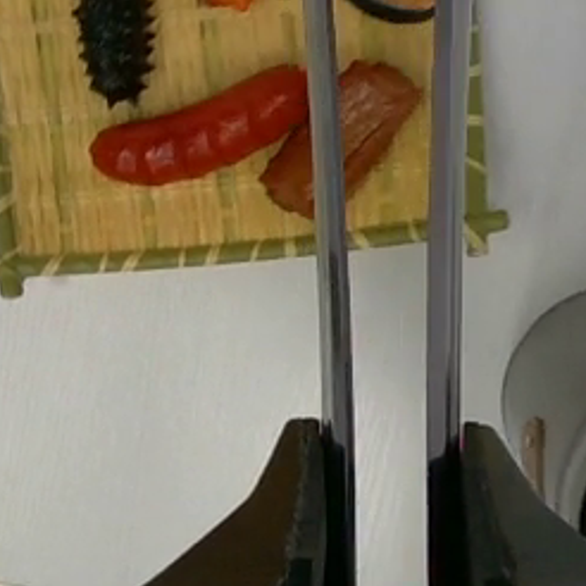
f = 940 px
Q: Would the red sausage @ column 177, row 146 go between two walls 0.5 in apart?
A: no
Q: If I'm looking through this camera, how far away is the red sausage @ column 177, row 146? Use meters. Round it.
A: Depth: 0.37 m.
